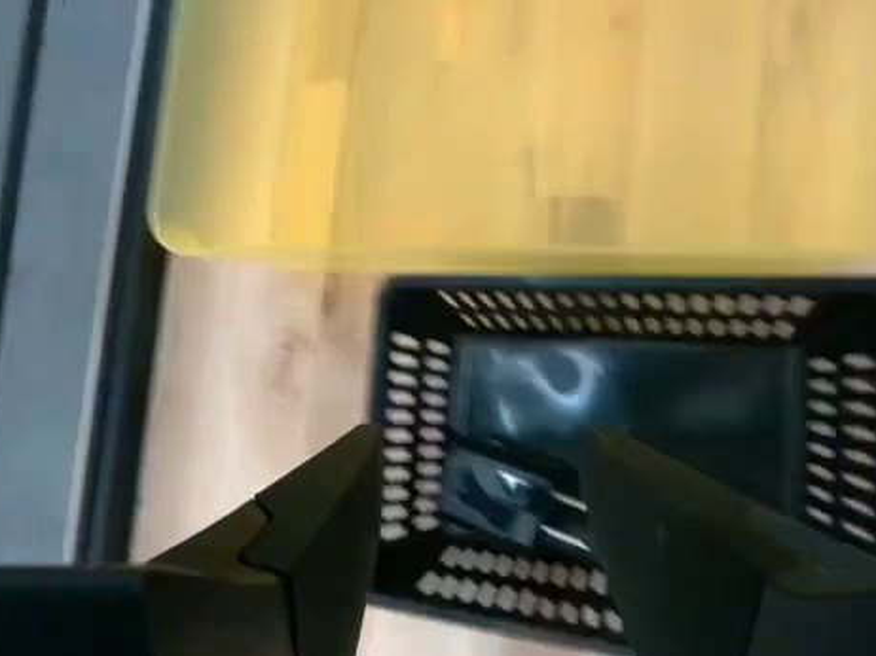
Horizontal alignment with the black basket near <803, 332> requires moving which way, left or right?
Right
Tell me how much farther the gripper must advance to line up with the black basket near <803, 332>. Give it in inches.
3.6 in
